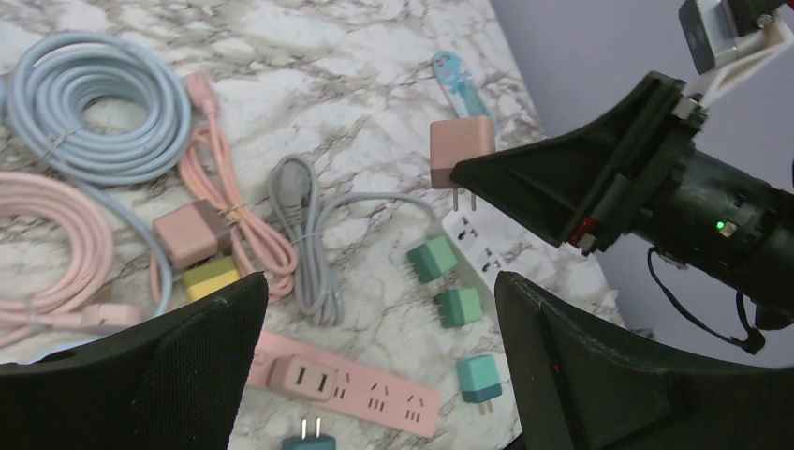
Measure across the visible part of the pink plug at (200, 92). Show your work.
True size ≈ 4.4 cm
Opposite edges: (192, 72), (211, 116)
Size in the image = √((211 - 192)² + (116 - 72)²) = 48 px
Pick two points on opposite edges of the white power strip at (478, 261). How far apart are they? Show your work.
True size ≈ 5.4 cm
Opposite edges: (459, 275), (494, 250)
Size in the image = √((494 - 459)² + (275 - 250)²) = 43 px
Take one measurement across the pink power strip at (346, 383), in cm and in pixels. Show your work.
True size ≈ 4.2 cm
Opposite edges: (339, 410), (353, 362)
Size in the image = √((353 - 339)² + (410 - 362)²) = 50 px
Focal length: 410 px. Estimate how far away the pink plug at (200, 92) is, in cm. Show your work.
Distance from the camera = focal length · true size / size in the image = 410 · 4.4 / 48 = 37.6 cm
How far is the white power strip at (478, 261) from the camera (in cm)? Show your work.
Distance from the camera = focal length · true size / size in the image = 410 · 5.4 / 43 = 51.5 cm
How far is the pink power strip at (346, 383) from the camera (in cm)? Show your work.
Distance from the camera = focal length · true size / size in the image = 410 · 4.2 / 50 = 34.4 cm
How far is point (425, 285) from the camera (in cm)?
47.3
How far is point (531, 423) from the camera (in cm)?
11.2
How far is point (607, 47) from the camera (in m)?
0.644
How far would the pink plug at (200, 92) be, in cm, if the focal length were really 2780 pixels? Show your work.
Distance from the camera = focal length · true size / size in the image = 2780 · 4.4 / 48 = 254.8 cm
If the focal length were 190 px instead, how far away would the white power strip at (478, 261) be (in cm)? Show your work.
Distance from the camera = focal length · true size / size in the image = 190 · 5.4 / 43 = 23.9 cm
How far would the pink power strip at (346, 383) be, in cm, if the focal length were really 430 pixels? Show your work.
Distance from the camera = focal length · true size / size in the image = 430 · 4.2 / 50 = 36.1 cm
